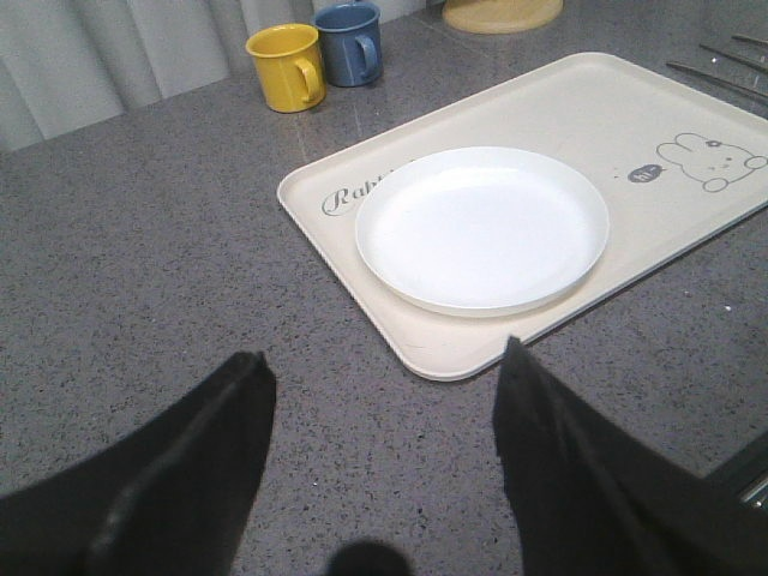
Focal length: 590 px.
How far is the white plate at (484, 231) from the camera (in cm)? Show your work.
Real span ≈ 18.1 cm
Opposite edges: (355, 231), (607, 231)
Span in the image = 607 - 355 = 252 px
Distance from the camera = focal length · real span / span in the image = 590 · 18.1 / 252 = 42.4 cm
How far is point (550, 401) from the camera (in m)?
0.10
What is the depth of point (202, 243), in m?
0.48
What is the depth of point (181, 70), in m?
0.68
